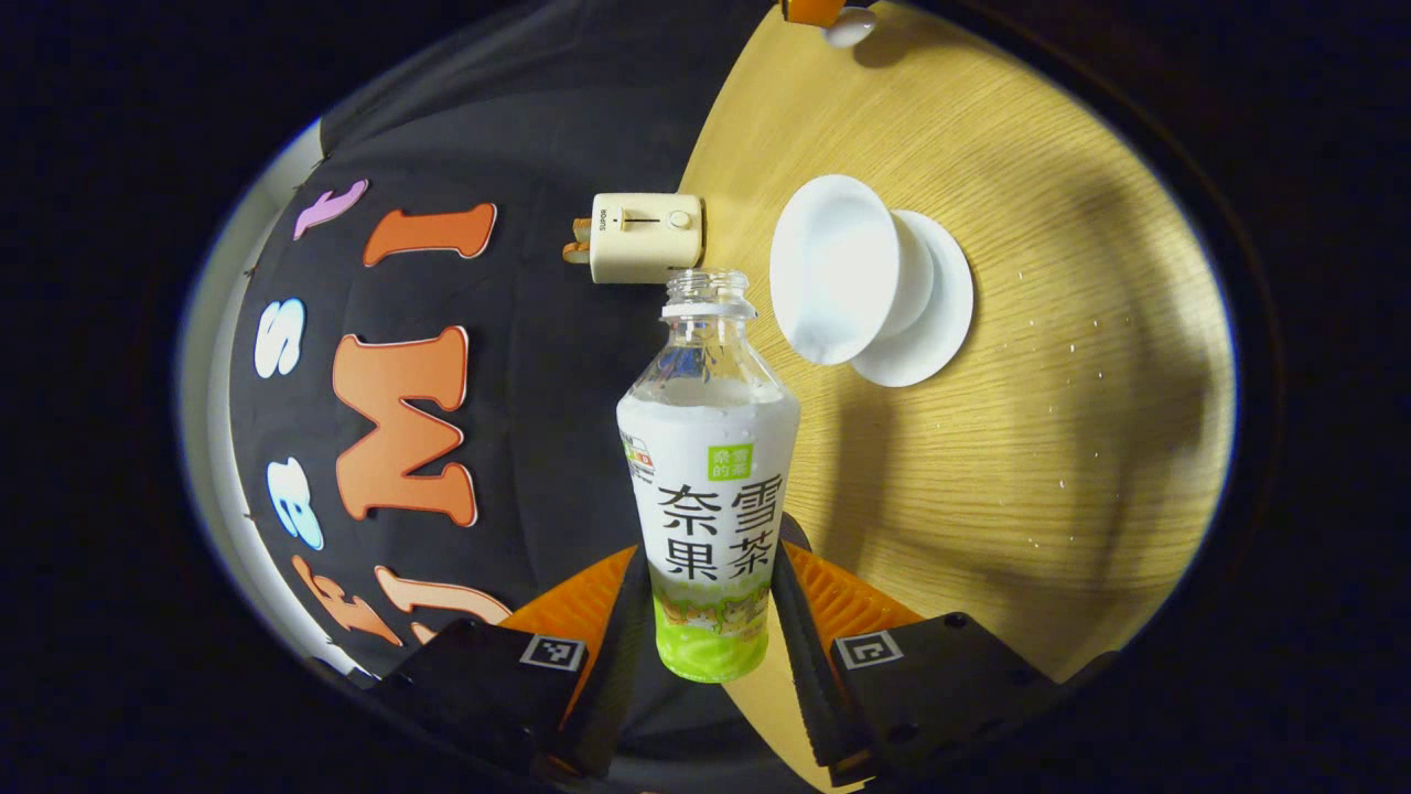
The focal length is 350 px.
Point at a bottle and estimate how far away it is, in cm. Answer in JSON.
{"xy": [708, 409], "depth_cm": 8.7}
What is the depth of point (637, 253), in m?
0.436
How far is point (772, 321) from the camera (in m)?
0.295
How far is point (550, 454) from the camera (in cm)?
54.7
